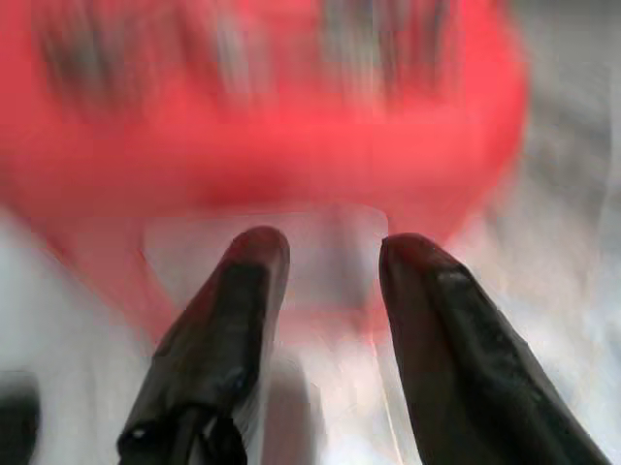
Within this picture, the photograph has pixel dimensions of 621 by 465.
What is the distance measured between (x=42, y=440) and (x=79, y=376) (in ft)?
0.269

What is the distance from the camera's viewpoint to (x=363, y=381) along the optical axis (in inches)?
21.22

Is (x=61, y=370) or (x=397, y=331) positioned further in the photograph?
(x=61, y=370)

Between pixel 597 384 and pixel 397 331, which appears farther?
pixel 597 384

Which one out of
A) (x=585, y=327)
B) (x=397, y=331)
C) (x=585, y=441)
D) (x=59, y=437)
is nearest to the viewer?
(x=585, y=441)

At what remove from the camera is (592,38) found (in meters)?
0.872

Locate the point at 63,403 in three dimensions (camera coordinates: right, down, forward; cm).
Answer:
(-33.0, 22.9, 51.7)

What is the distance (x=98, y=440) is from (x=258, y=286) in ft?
1.888

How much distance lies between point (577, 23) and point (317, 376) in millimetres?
977

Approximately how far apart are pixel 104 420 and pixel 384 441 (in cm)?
37.2

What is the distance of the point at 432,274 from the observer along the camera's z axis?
2.77 inches

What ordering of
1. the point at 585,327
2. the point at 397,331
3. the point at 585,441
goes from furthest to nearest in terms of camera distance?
the point at 585,327 > the point at 397,331 > the point at 585,441

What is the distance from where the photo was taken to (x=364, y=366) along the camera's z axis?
0.541m

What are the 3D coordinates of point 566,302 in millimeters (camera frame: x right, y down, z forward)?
(406, 111, 607)

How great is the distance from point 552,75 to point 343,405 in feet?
2.706

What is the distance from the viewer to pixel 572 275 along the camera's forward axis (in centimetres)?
62.5

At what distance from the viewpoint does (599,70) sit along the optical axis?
851 mm

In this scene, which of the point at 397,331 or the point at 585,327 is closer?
the point at 397,331

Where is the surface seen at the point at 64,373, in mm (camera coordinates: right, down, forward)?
(-337, 194, 530)

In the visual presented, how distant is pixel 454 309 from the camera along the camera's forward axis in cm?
6.3

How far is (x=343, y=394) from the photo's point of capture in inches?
21.04

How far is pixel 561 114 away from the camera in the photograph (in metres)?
0.816

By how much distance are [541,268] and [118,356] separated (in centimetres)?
66.1
